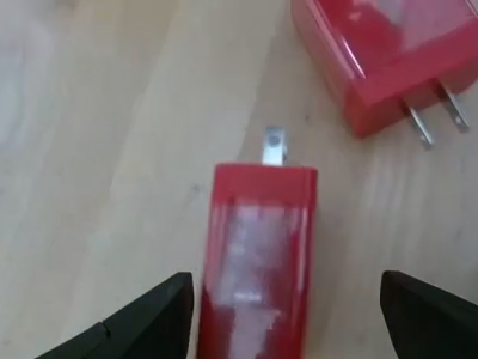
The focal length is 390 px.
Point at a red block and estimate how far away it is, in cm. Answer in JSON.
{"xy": [256, 291], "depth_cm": 10.1}
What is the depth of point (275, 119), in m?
0.147
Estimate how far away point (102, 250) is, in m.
0.149
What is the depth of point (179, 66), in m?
0.158
